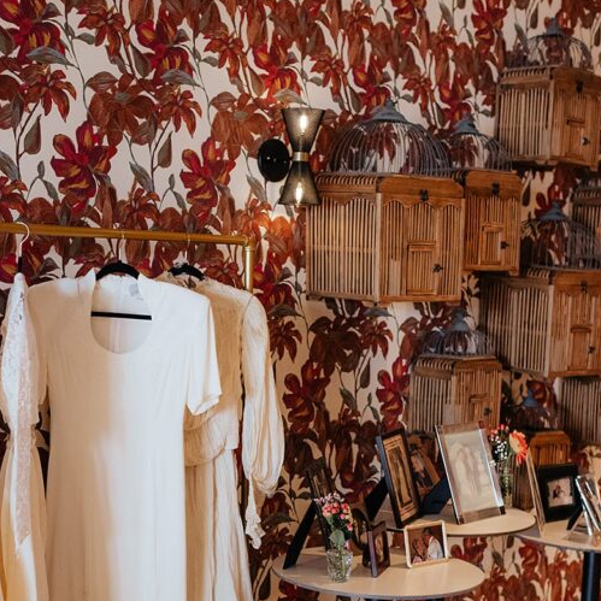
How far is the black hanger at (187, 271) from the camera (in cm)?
341.8
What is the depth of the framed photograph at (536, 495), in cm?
423.0
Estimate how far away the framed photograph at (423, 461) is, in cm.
403.5
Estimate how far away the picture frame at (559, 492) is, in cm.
431.6
